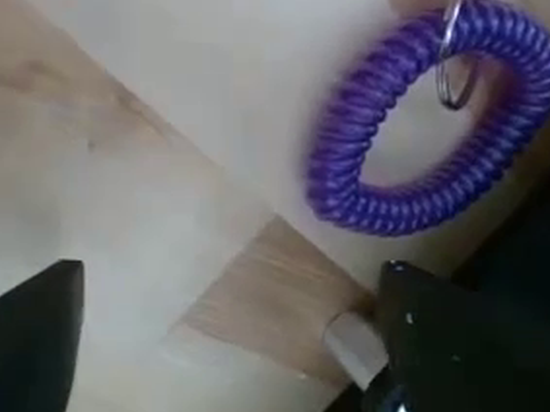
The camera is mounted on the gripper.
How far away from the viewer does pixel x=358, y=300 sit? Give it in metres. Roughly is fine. About 0.15 metres.
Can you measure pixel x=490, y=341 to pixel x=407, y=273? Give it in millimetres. approx 24 millimetres
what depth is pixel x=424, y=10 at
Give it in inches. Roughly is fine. 5 inches, roughly.
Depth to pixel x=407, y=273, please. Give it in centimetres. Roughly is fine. Estimated at 10 centimetres.
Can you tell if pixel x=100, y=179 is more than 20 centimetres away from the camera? no
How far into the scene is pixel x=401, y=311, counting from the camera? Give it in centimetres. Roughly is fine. 10 centimetres from the camera.
